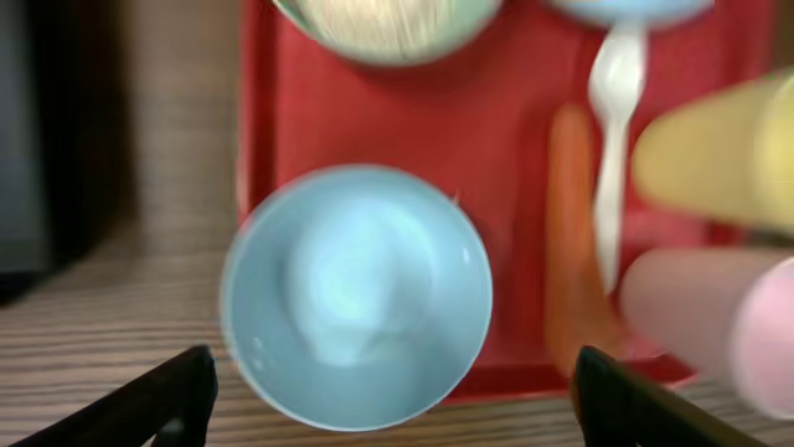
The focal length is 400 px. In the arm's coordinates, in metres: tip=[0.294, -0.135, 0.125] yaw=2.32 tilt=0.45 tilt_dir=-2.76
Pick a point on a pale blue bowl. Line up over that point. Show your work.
Pale blue bowl: at (356, 298)
Spot straight below the gripper: (356, 276)
Gap right in the picture ≈ 0.000 m
Gap up in the picture ≈ -0.013 m
Picture right, in the arm's axes = (cos(yaw), sin(yaw)) = (cos(2.32), sin(2.32)) = (-0.681, 0.732)
Picture up, in the arm's axes = (-sin(yaw), cos(yaw)) = (-0.732, -0.681)
Move = gap right × picture right + gap up × picture up = 0.000 × (-0.681, 0.732) + (-0.013) × (-0.732, -0.681) = (0.010, 0.009) m
Goal = tip + move = (0.294, -0.135) + (0.010, 0.009) = (0.304, -0.126) m
Distance to move = √(0.010² + 0.009²) = 0.013 m
Lined up before moving (within 0.02 m)? 0.013 < 0.02, so yes
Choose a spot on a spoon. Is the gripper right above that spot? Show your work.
Spoon: at (622, 60)
Spot straight below the gripper: (356, 276)
Gap right in the picture ≈ 0.152 m
Gap up in the picture ≈ 0.124 m
Picture right, in the arm's axes = (cos(yaw), sin(yaw)) = (cos(2.32), sin(2.32)) = (-0.681, 0.732)
Picture up, in the arm's axes = (-sin(yaw), cos(yaw)) = (-0.732, -0.681)
Move = gap right × picture right + gap up × picture up = 0.152 × (-0.681, 0.732) + 0.124 × (-0.732, -0.681) = (-0.194, 0.027) m
Goal = tip + move = (0.294, -0.135) + (-0.194, 0.027) = (0.100, -0.108) m
Distance to move = √((-0.194)² + 0.027²) = 0.196 m
Lined up (within 0.02 m)? 0.196 ≥ 0.02, so no
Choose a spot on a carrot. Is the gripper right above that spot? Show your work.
Carrot: at (583, 322)
Spot straight below the gripper: (356, 276)
Gap right in the picture ≈ 0.119 m
Gap up in the picture ≈ -0.022 m
Picture right, in the arm's axes = (cos(yaw), sin(yaw)) = (cos(2.32), sin(2.32)) = (-0.681, 0.732)
Picture up, in the arm's axes = (-sin(yaw), cos(yaw)) = (-0.732, -0.681)
Move = gap right × picture right + gap up × picture up = 0.119 × (-0.681, 0.732) + (-0.022) × (-0.732, -0.681) = (-0.065, 0.102) m
Goal = tip + move = (0.294, -0.135) + (-0.065, 0.102) = (0.229, -0.033) m
Distance to move = √((-0.065)² + 0.102²) = 0.121 m
Lined up (within 0.02 m)? 0.121 ≥ 0.02, so no
